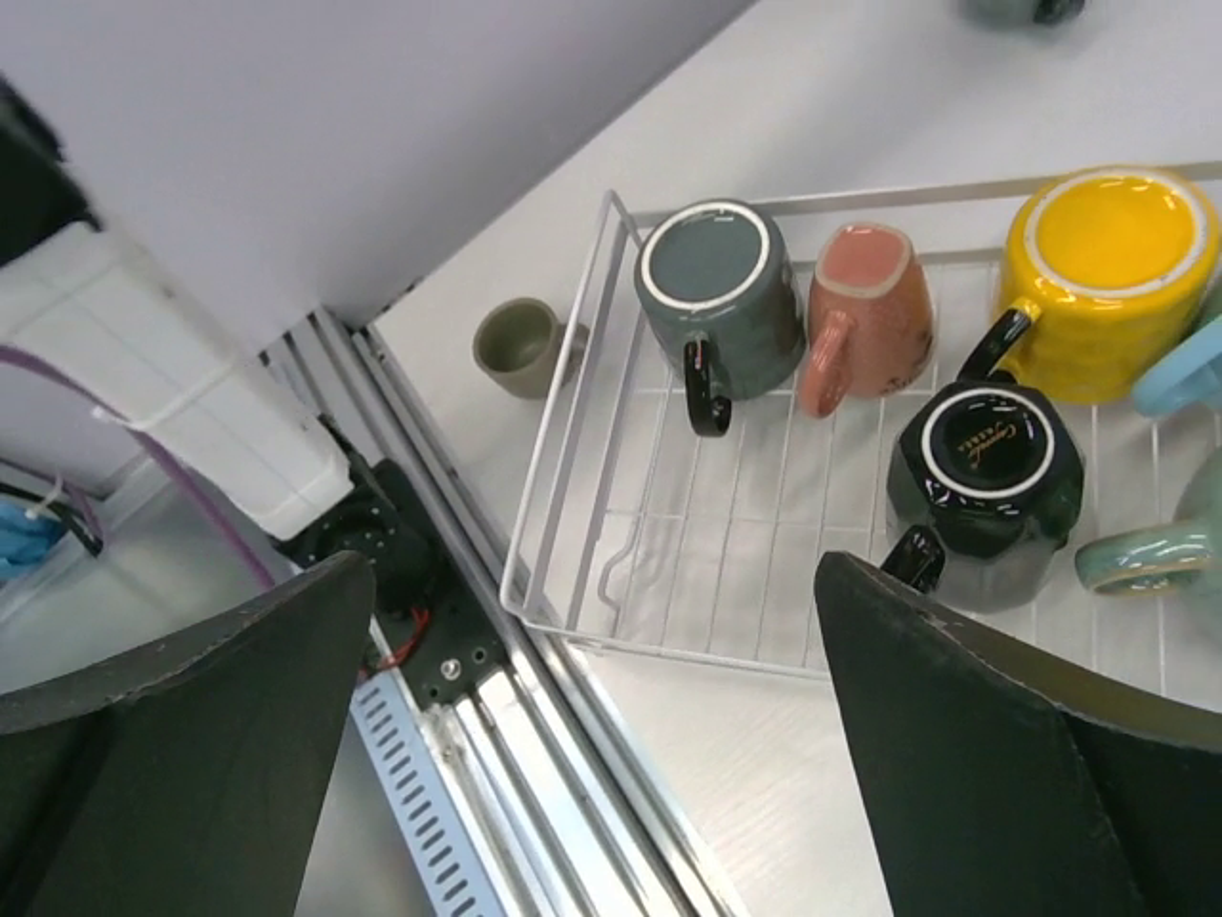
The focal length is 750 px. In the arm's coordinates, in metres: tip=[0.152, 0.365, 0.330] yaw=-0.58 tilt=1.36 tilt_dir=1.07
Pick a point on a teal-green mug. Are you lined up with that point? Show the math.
Teal-green mug: pixel (1177, 554)
Going straight down, the gripper lands at: (795, 744)
Offset right in the image: about 0.170 m
Offset up in the image: about 0.051 m
Image right, in the arm's axes = (cos(yaw), sin(yaw)) = (cos(-0.58), sin(-0.58)) = (0.836, -0.548)
Image up, in the arm's axes = (-sin(yaw), cos(yaw)) = (0.548, 0.836)
Move = offset right * image right + offset up * image up = 0.170 * (0.836, -0.548) + 0.051 * (0.548, 0.836) = (0.170, -0.051) m
Goal = tip + move = (0.152, 0.365) + (0.170, -0.051) = (0.322, 0.314) m
Distance to move = sqrt(0.170^2 + (-0.051)^2) = 0.177 m
Lined up (within 0.02 m)? 0.177 >= 0.02, so no
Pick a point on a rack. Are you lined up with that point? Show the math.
Rack: pixel (673, 543)
Going straight down, the gripper lands at: (795, 744)
Offset right in the image: about -0.064 m
Offset up in the image: about 0.124 m
Image right, in the arm's axes = (cos(yaw), sin(yaw)) = (cos(-0.58), sin(-0.58)) = (0.836, -0.548)
Image up, in the arm's axes = (-sin(yaw), cos(yaw)) = (0.548, 0.836)
Move = offset right * image right + offset up * image up = -0.064 * (0.836, -0.548) + 0.124 * (0.548, 0.836) = (0.014, 0.139) m
Goal = tip + move = (0.152, 0.365) + (0.014, 0.139) = (0.166, 0.504) m
Distance to move = sqrt(0.014^2 + 0.139^2) = 0.140 m
Lined up (within 0.02 m)? 0.140 >= 0.02, so no
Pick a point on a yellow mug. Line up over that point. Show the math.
Yellow mug: pixel (1110, 256)
Going straight down, the gripper lands at: (795, 744)
Offset right in the image: about 0.175 m
Offset up in the image: about 0.180 m
Image right, in the arm's axes = (cos(yaw), sin(yaw)) = (cos(-0.58), sin(-0.58)) = (0.836, -0.548)
Image up, in the arm's axes = (-sin(yaw), cos(yaw)) = (0.548, 0.836)
Move = offset right * image right + offset up * image up = 0.175 * (0.836, -0.548) + 0.180 * (0.548, 0.836) = (0.245, 0.055) m
Goal = tip + move = (0.152, 0.365) + (0.245, 0.055) = (0.397, 0.420) m
Distance to move = sqrt(0.245^2 + 0.055^2) = 0.251 m
Already lined up (within 0.02 m)? 0.251 >= 0.02, so no
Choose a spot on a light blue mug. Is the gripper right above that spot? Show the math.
Light blue mug: pixel (1186, 377)
Going straight down, the gripper lands at: (795, 744)
Offset right in the image: about 0.201 m
Offset up in the image: about 0.137 m
Image right, in the arm's axes = (cos(yaw), sin(yaw)) = (cos(-0.58), sin(-0.58)) = (0.836, -0.548)
Image up, in the arm's axes = (-sin(yaw), cos(yaw)) = (0.548, 0.836)
Move = offset right * image right + offset up * image up = 0.201 * (0.836, -0.548) + 0.137 * (0.548, 0.836) = (0.243, 0.004) m
Goal = tip + move = (0.152, 0.365) + (0.243, 0.004) = (0.395, 0.369) m
Distance to move = sqrt(0.243^2 + 0.004^2) = 0.243 m
Lined up (within 0.02 m)? 0.243 >= 0.02, so no
